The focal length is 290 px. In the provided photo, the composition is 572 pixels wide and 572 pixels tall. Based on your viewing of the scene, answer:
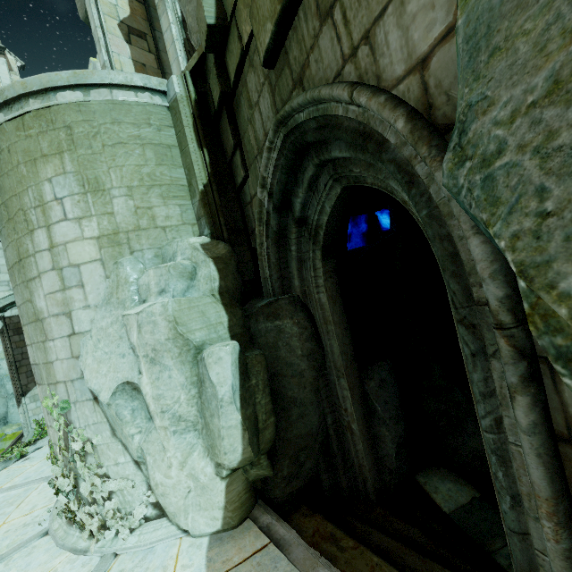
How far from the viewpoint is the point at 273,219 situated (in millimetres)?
4625

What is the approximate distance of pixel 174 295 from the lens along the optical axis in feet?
14.8

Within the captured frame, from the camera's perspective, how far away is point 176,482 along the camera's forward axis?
4.42m

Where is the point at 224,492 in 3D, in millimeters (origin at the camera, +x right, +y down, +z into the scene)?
(-961, 3247, 4488)

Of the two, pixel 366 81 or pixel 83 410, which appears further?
pixel 83 410

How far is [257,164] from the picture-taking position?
4668mm

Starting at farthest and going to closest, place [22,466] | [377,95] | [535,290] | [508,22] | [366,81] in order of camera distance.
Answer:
[22,466] → [366,81] → [377,95] → [508,22] → [535,290]

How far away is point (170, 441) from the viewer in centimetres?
434

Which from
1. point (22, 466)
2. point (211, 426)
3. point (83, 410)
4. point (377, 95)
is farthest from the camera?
point (22, 466)

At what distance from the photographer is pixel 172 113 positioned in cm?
550

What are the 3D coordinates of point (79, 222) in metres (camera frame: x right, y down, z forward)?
(-3.51, -1.09, 4.87)

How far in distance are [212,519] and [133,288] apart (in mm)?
3910

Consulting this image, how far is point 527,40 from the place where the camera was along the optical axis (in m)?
1.02

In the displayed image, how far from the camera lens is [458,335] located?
275 centimetres

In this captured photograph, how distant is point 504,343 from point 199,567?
16.4 feet

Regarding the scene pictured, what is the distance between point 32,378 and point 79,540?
11663 millimetres

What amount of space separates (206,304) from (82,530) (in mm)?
4479

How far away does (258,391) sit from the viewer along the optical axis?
453 cm

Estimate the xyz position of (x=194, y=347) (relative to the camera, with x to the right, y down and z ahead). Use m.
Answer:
(-1.36, 0.91, 4.23)

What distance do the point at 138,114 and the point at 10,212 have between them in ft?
9.52

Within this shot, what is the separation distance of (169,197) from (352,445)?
5.56m

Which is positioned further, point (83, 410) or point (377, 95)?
point (83, 410)

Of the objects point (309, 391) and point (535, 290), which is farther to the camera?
point (309, 391)
